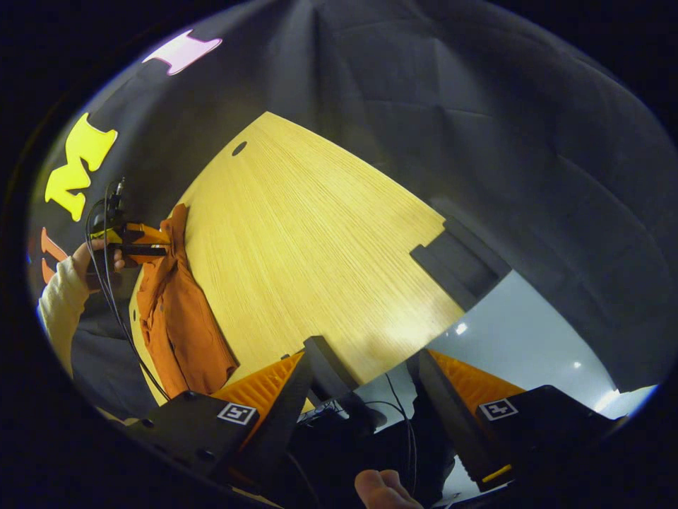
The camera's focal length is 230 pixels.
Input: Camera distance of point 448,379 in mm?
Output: 91
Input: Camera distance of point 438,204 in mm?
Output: 853
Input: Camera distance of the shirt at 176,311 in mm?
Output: 381
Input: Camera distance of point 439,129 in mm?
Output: 509
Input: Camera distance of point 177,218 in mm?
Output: 500
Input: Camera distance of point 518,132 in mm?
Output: 311
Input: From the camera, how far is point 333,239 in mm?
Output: 257
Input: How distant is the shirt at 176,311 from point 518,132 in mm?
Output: 862
